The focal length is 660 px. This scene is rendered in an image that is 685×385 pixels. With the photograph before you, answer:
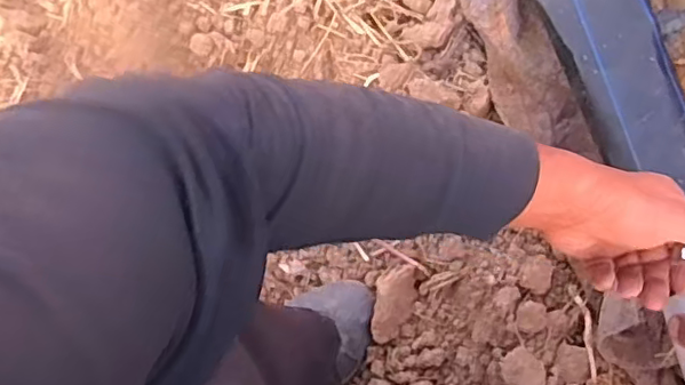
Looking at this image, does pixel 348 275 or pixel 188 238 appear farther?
pixel 348 275

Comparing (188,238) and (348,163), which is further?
(348,163)

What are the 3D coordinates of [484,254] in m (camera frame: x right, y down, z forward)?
(0.140, 0.061, 0.641)

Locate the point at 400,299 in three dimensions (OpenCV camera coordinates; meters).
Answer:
(0.064, 0.112, 0.701)

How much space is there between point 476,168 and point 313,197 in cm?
9.2

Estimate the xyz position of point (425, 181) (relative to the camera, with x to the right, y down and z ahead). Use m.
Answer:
(0.045, -0.006, 0.345)

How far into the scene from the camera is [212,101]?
29.0cm

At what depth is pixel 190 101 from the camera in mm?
286

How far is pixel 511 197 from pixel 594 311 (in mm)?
274

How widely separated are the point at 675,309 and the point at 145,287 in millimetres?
403

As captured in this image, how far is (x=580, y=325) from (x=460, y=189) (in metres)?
0.32

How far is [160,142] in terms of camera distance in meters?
0.27

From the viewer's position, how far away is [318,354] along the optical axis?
60.9 cm

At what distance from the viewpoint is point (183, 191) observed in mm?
270

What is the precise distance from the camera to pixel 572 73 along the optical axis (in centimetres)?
58.9

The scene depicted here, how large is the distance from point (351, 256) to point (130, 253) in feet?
1.68

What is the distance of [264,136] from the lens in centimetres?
29.7

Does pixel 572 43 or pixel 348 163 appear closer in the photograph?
pixel 348 163

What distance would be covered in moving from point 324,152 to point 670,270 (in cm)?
28.6

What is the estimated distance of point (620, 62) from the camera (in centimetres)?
55.2

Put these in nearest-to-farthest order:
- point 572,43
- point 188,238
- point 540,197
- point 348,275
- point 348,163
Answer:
1. point 188,238
2. point 348,163
3. point 540,197
4. point 572,43
5. point 348,275

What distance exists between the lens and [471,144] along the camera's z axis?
1.179 ft

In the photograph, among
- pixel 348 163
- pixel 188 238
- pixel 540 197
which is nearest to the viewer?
pixel 188 238
